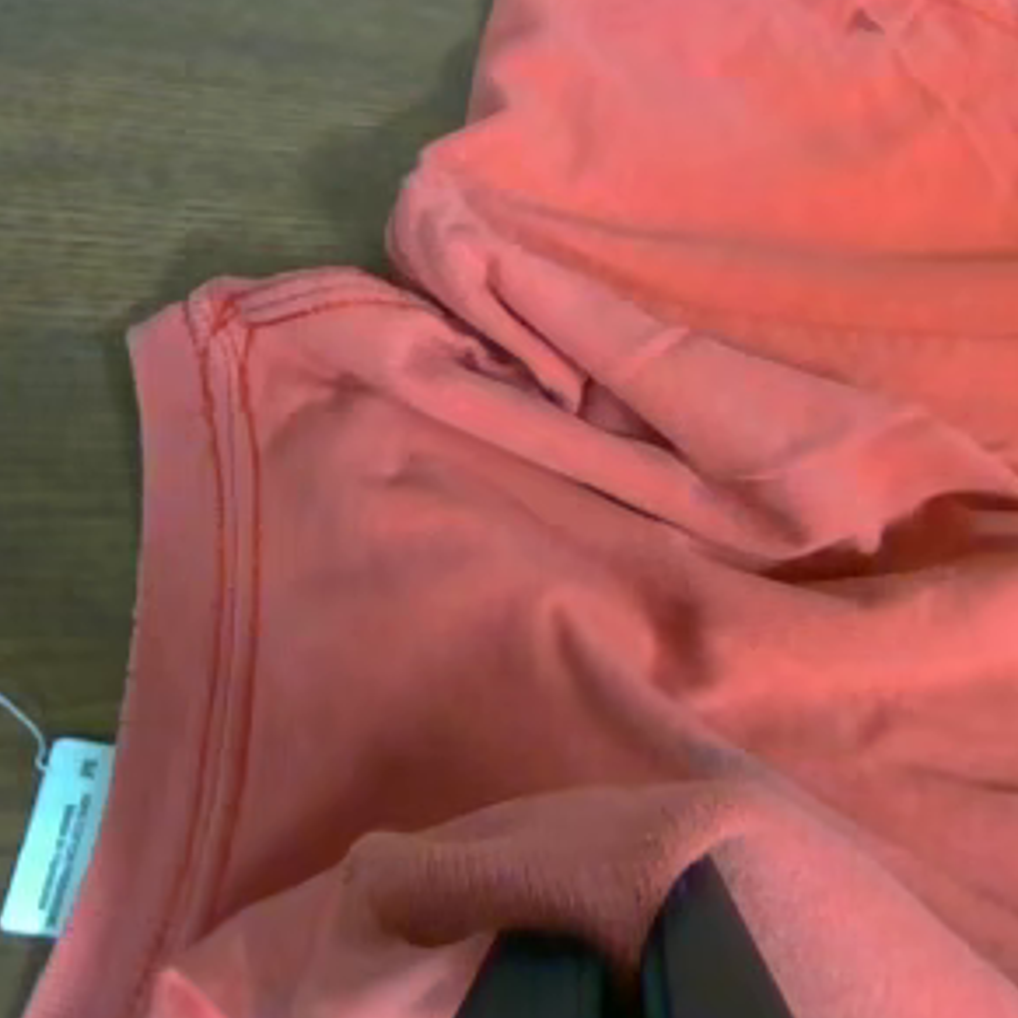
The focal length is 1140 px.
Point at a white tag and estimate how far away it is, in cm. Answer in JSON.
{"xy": [78, 778], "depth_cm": 19.7}
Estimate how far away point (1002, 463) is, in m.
0.261
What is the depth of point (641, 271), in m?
0.258
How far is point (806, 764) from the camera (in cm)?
23.3
